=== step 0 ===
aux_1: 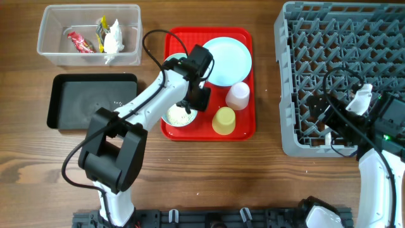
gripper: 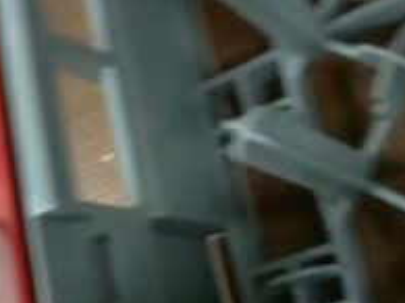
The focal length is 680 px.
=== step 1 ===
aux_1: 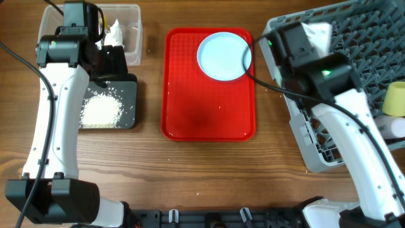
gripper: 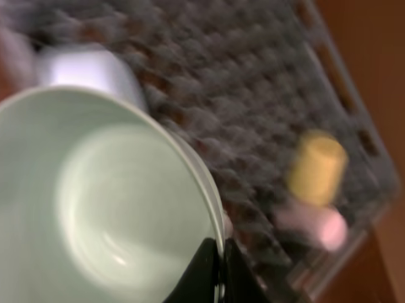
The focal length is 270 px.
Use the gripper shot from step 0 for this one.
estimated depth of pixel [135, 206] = 7.9 in
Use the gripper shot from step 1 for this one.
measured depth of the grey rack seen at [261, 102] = 19.3 in
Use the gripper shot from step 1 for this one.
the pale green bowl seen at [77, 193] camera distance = 5.7 in
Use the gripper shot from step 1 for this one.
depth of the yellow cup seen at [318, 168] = 15.2 in
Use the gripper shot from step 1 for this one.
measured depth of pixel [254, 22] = 20.1 in
